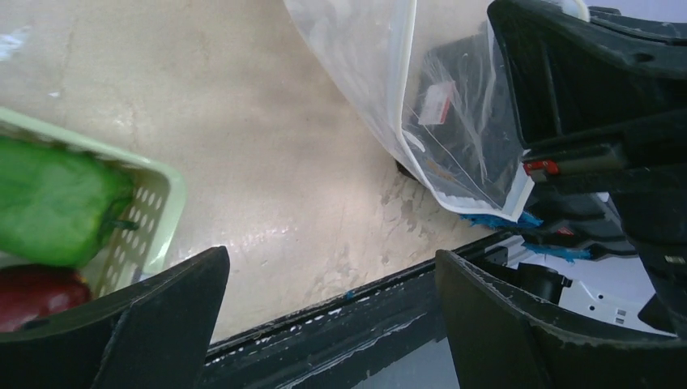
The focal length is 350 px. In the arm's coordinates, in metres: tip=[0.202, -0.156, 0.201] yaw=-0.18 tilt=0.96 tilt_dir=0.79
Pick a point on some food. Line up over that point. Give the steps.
Food: at (65, 194)
Spot straight below the gripper: (194, 205)
Gap right in the image ≈ -0.087 m
Gap up in the image ≈ 0.020 m
Image right, in the arm's axes = (cos(yaw), sin(yaw)) = (cos(-0.18), sin(-0.18)) = (0.984, -0.179)
Image up, in the arm's axes = (-sin(yaw), cos(yaw)) = (0.179, 0.984)
Move = gap right × image right + gap up × image up = -0.087 × (0.984, -0.179) + 0.020 × (0.179, 0.984) = (-0.082, 0.035) m
Goal = tip + move = (0.202, -0.156) + (-0.082, 0.035) = (0.120, -0.121) m
Distance to move = √((-0.082)² + 0.035²) = 0.089 m
Lined up before moving (within 0.02 m)? 0.089 ≥ 0.02, so no
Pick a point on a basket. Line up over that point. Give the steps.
Basket: at (130, 259)
Spot straight below the gripper: (194, 205)
Gap right in the image ≈ -0.056 m
Gap up in the image ≈ -0.025 m
Image right, in the arm's axes = (cos(yaw), sin(yaw)) = (cos(-0.18), sin(-0.18)) = (0.984, -0.179)
Image up, in the arm's axes = (-sin(yaw), cos(yaw)) = (0.179, 0.984)
Move = gap right × image right + gap up × image up = -0.056 × (0.984, -0.179) + (-0.025) × (0.179, 0.984) = (-0.060, -0.015) m
Goal = tip + move = (0.202, -0.156) + (-0.060, -0.015) = (0.142, -0.171) m
Distance to move = √((-0.060)² + (-0.015)²) = 0.062 m
Lined up before moving (within 0.02 m)? 0.062 ≥ 0.02, so no
